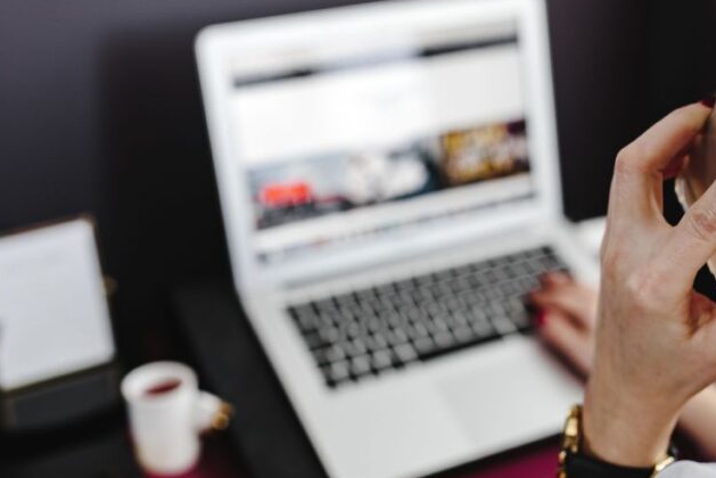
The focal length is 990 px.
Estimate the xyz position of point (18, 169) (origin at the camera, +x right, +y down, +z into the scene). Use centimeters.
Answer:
(-38, -8, 113)

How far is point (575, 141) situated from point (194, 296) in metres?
0.59

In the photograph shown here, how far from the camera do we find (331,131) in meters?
1.12

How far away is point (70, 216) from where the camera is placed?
118cm

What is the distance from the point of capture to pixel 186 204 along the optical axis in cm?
122

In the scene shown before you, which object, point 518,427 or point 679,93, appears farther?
point 679,93

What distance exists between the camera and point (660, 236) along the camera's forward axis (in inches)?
22.2

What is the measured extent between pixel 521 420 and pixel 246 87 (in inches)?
18.1

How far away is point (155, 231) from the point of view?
1223 millimetres

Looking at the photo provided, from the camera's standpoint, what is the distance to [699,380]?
1.90 feet

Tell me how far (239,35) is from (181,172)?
0.21 metres

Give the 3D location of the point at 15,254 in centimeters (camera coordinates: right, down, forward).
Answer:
(-35, 2, 103)

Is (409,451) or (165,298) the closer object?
(409,451)

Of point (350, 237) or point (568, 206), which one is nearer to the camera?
point (350, 237)

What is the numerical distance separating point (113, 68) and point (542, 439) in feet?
2.05

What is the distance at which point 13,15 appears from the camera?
1.07 metres

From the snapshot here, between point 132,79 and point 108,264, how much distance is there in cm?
23

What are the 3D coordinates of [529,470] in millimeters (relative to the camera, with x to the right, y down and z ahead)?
(163, 220, 928)

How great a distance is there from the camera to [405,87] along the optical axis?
1.14 metres

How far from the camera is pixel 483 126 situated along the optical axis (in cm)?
119

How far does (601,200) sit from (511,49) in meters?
0.36

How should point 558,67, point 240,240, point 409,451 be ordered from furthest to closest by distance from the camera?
1. point 558,67
2. point 240,240
3. point 409,451

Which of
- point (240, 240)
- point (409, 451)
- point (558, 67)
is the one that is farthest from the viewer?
point (558, 67)
